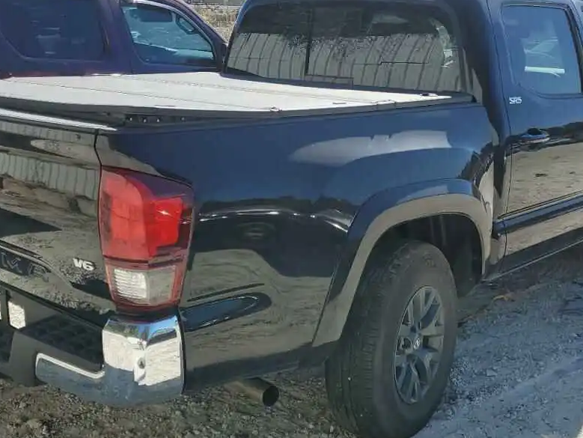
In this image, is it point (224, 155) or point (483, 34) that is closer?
point (224, 155)

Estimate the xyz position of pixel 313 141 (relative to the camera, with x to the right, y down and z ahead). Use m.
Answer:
(0.08, -0.26, 2.64)

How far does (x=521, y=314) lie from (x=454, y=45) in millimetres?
1943

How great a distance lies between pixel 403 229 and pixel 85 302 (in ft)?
4.60

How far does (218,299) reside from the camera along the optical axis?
240 centimetres

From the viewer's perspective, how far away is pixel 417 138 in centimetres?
306

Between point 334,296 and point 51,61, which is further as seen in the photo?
point 51,61

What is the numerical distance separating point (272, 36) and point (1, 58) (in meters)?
2.08

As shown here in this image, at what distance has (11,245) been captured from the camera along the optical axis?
2.64m

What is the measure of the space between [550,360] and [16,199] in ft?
9.51

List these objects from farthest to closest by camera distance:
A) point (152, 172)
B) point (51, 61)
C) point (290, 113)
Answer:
1. point (51, 61)
2. point (290, 113)
3. point (152, 172)

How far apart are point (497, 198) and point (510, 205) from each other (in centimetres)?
17

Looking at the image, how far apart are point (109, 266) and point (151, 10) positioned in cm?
443

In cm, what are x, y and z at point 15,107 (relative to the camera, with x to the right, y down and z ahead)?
(-91, -37, 255)

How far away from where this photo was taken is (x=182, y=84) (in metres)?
3.89

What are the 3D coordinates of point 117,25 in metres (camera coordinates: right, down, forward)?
(-1.34, -1.48, 5.96)

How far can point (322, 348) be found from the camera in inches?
110

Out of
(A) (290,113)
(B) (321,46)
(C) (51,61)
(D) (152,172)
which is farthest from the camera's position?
(C) (51,61)

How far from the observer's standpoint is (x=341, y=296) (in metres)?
2.75

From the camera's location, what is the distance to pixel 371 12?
3.91 m

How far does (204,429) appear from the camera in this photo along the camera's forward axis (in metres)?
3.32

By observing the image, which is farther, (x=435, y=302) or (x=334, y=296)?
(x=435, y=302)

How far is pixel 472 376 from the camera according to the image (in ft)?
12.7
